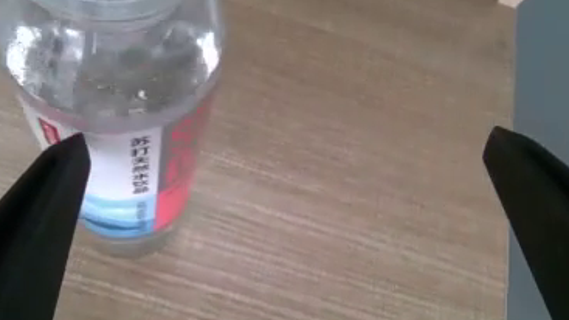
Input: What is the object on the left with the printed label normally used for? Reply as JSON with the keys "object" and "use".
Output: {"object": "bottle", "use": "holding a drink"}
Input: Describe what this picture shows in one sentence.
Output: A clear bottle with a red, white and blue label stands on a brown wood-grain surface, with black gripper fingers at the edges of the view.
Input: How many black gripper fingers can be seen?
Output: Two gripper fingers
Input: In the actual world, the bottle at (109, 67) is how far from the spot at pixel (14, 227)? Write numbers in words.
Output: Forty-one millimetres
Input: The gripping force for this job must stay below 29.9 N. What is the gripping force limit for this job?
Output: The gripping force must stay below 29.9 N.
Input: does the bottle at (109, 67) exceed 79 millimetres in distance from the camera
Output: Yes
